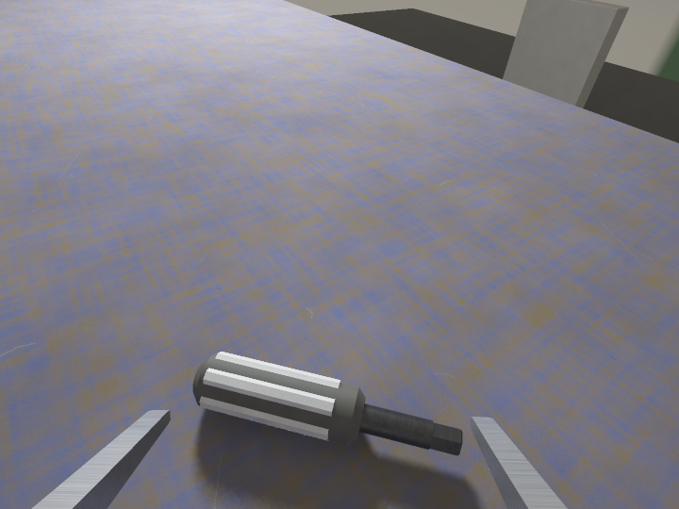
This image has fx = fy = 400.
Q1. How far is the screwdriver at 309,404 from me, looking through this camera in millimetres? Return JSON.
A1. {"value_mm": 133}

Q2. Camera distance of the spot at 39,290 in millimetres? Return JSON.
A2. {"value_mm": 191}

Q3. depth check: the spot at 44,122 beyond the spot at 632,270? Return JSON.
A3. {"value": true}

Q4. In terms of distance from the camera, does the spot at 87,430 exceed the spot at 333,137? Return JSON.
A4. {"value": false}

